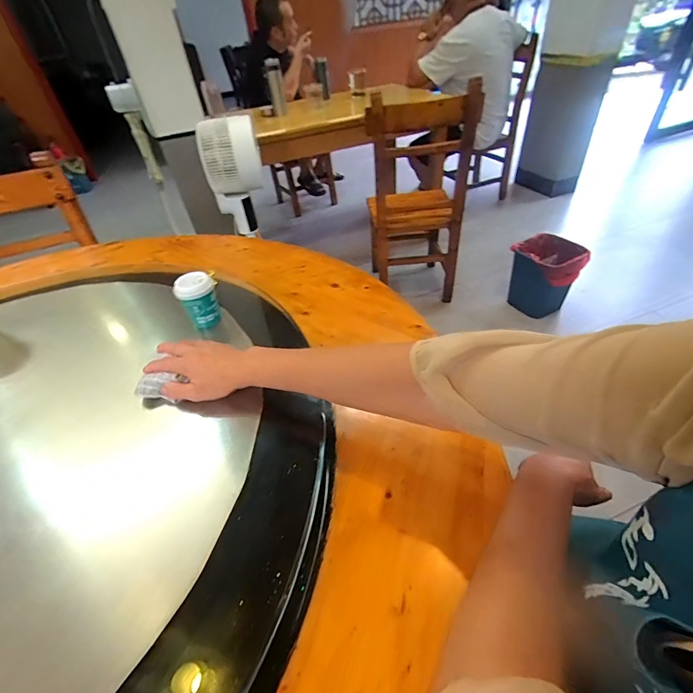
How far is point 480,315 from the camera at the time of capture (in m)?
1.65

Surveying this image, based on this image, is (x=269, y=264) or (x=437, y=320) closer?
(x=269, y=264)

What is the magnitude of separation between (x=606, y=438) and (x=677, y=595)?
0.325ft

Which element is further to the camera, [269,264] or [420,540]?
[269,264]

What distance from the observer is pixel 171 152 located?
1.52 meters

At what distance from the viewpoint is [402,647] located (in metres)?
0.32

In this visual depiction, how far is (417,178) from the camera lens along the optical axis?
2461 millimetres

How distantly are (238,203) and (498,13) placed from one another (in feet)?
5.68

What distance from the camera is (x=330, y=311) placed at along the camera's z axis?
0.67 metres

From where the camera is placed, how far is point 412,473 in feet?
1.41

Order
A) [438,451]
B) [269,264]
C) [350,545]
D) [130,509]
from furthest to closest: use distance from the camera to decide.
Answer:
[130,509] → [269,264] → [438,451] → [350,545]

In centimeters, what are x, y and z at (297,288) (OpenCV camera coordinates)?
(-9.7, -11.5, 73.0)

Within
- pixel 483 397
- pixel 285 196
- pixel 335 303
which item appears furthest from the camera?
pixel 285 196

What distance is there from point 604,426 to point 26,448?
2538 mm

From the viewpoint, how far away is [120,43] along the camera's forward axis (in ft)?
4.29

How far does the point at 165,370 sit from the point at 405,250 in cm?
169.1

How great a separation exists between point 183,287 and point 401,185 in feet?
7.61

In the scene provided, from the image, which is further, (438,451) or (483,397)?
(438,451)

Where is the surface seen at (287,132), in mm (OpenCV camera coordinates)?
(-247, -893, 1537)

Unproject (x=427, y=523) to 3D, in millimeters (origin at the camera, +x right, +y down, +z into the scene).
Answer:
(86, 187, 388)

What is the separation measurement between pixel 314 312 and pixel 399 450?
0.31 m

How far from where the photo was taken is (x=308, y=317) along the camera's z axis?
2.150ft

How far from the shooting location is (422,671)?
11.98 inches
